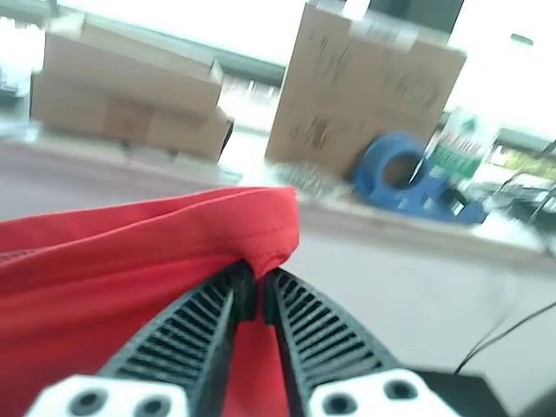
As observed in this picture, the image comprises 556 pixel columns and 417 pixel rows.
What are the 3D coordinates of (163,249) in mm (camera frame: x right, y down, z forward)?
(-43, 14, 137)

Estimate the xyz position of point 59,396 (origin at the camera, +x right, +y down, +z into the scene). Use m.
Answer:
(-0.041, 0.034, 0.072)

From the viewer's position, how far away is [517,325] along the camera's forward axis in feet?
1.995

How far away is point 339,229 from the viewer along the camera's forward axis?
49.5cm

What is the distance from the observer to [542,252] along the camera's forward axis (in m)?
0.545

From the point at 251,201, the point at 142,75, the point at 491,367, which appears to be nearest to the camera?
the point at 251,201

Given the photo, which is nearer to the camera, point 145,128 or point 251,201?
point 251,201

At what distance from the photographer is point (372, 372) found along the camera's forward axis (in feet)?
0.271

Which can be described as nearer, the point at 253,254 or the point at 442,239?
the point at 253,254

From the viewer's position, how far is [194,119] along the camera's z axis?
1.520ft

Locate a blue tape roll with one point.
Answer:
(401,168)

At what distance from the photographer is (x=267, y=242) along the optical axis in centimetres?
13.7

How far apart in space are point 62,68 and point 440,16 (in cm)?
54.0

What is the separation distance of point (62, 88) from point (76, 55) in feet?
0.134

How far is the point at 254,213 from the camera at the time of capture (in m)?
0.136

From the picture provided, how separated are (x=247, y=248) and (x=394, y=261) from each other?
0.424m

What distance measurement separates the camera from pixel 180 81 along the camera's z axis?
1.437 feet

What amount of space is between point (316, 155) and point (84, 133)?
11.21 inches
